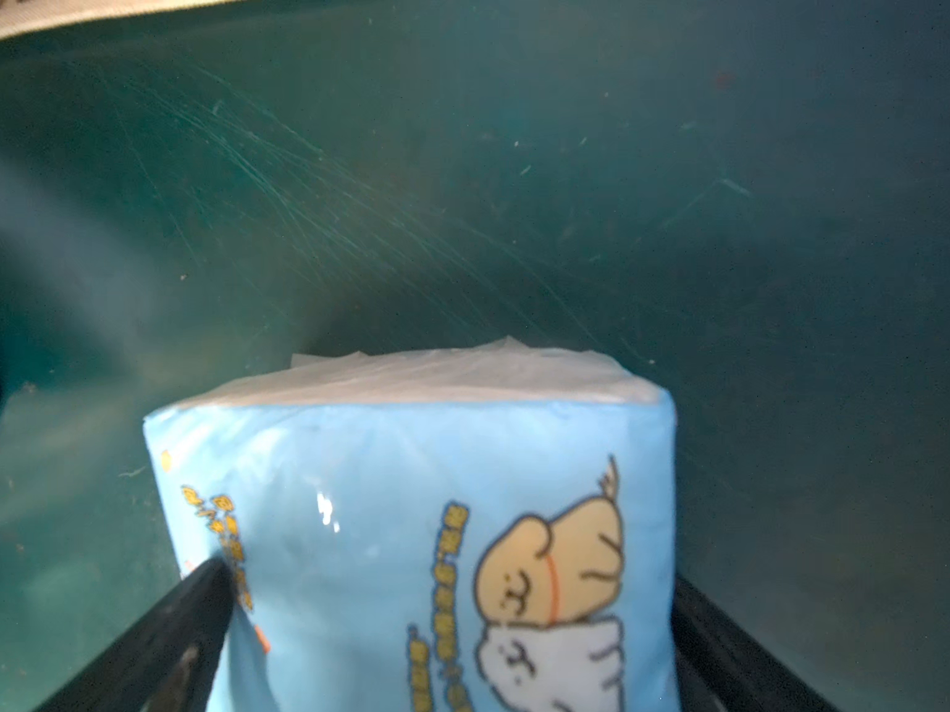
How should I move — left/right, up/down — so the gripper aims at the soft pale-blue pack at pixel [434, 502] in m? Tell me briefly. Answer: Slide 0.002 m to the right and 0.039 m up.
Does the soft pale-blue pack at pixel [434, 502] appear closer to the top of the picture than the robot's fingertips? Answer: Yes.
